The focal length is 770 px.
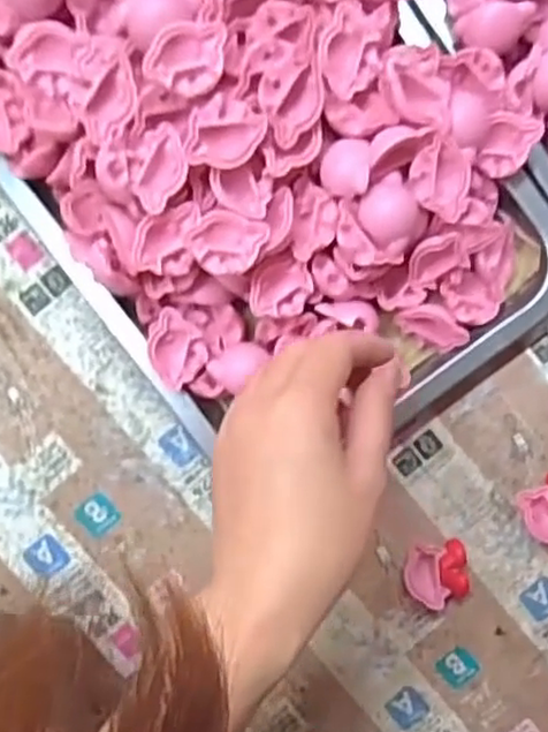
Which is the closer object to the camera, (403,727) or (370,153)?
(370,153)

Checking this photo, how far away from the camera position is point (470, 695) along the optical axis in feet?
1.310

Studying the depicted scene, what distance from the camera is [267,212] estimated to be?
369mm

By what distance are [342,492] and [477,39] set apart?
0.235 meters

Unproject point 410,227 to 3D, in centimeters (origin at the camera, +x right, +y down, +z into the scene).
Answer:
(6.5, -6.4, 36.8)

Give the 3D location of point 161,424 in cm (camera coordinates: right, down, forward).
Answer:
(-5.9, 3.2, 41.9)

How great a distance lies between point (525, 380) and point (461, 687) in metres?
0.171

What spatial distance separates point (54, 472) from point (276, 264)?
0.163 meters

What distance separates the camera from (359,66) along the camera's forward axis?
362 millimetres

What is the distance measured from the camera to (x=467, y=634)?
40.1 cm

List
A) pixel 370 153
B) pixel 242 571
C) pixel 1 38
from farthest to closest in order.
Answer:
pixel 1 38 > pixel 370 153 > pixel 242 571

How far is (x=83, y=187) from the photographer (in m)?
0.368

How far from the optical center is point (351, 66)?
0.363 metres

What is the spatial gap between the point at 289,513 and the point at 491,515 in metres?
0.178

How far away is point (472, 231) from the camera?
38.1 cm

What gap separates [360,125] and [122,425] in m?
0.194

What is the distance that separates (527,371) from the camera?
0.404 meters

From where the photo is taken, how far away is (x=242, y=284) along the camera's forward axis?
388 mm

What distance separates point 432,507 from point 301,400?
16.4 cm

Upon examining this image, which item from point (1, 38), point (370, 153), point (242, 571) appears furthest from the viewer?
point (1, 38)

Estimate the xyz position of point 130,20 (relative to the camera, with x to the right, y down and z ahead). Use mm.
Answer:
(-60, -147, 359)

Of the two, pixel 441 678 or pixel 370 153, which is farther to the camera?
pixel 441 678
